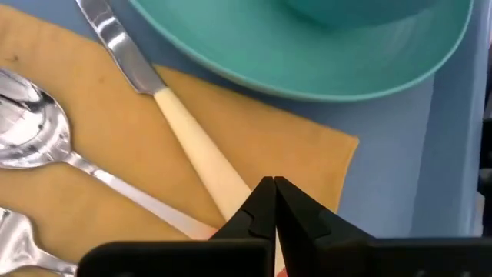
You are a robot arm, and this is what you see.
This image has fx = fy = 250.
Q1. To crop this photo so the knife at pixel 166,115 is cut out but the spoon at pixel 30,131 stays in, which side should be trimmed: right or left?
A1. right

Q2. After a left-right flip of the image, is the spoon at pixel 30,131 to the right or left of the knife at pixel 166,115?
A2. right

